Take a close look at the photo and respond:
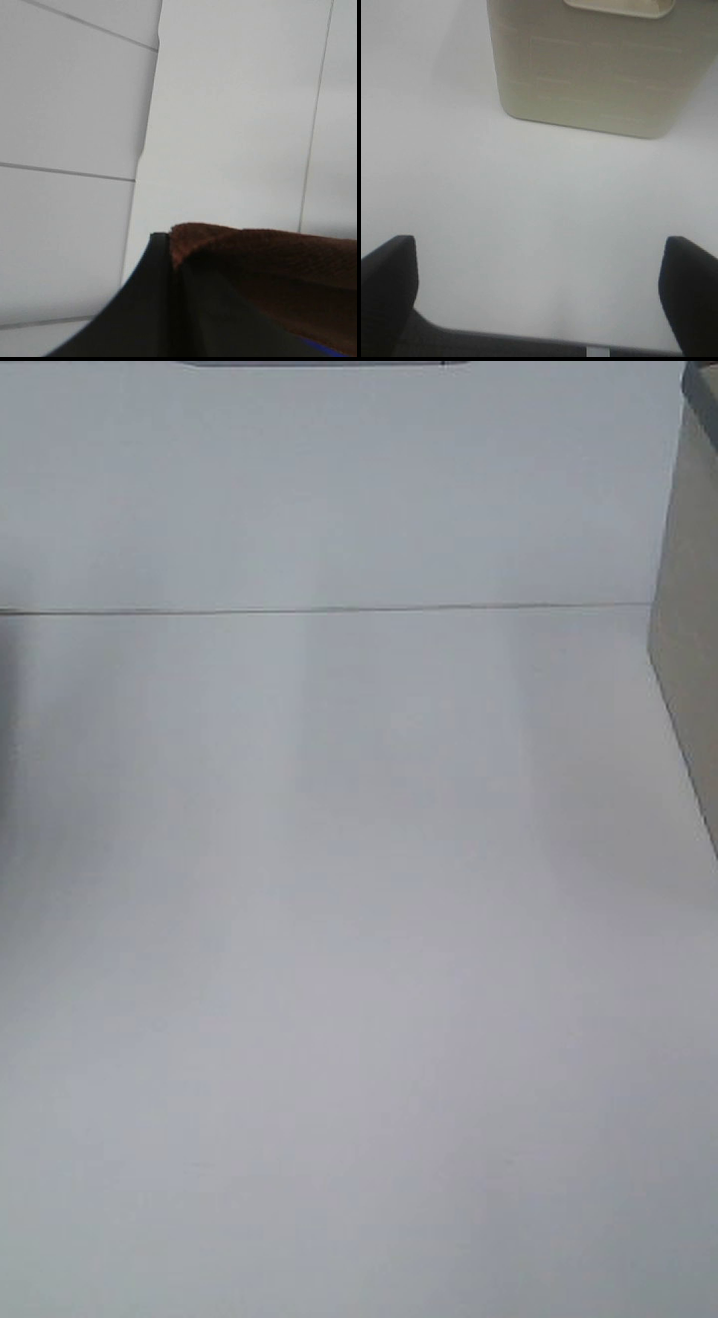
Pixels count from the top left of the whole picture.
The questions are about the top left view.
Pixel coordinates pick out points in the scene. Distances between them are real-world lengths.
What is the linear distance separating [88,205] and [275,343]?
0.975 metres

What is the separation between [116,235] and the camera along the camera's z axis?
41.71 inches

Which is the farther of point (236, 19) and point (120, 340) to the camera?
point (236, 19)

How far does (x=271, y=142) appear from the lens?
712 mm

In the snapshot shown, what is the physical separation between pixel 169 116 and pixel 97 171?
251 mm

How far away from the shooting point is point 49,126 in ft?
2.997

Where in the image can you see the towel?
(304,276)

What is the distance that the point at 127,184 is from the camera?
1.058 meters

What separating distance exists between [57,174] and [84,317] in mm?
412

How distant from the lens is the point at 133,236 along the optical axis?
43.03 inches

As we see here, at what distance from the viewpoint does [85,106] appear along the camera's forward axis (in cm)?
95.7

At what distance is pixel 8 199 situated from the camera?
2.901ft

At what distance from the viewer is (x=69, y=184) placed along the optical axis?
3.160ft

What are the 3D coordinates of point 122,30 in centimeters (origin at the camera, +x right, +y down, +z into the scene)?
(-15.3, -40.3, 98.1)

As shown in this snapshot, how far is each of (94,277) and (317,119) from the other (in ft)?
2.387

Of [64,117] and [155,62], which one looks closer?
[64,117]

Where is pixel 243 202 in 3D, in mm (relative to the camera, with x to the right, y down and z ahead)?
(132, 47, 755)

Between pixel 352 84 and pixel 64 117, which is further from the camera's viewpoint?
pixel 64 117
